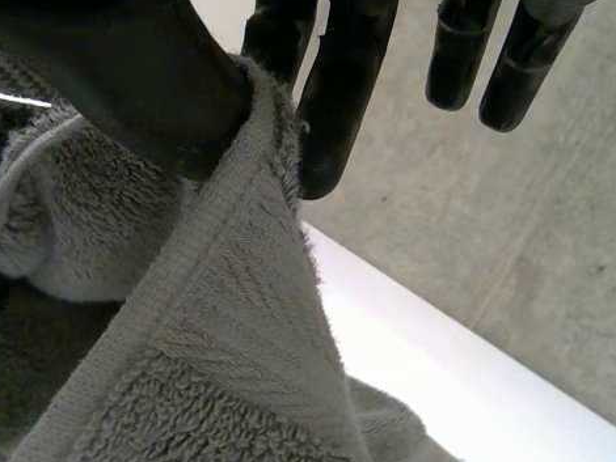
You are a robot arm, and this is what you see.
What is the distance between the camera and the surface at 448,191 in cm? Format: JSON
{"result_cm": 73.6}
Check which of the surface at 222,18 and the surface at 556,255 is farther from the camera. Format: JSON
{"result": "surface at 222,18"}
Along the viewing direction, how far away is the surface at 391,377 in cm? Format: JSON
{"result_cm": 50.6}
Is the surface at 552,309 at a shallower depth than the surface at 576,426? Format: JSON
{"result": false}
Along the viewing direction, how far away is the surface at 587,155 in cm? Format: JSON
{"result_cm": 62.5}
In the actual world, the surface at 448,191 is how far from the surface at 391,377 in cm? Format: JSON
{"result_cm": 32.6}
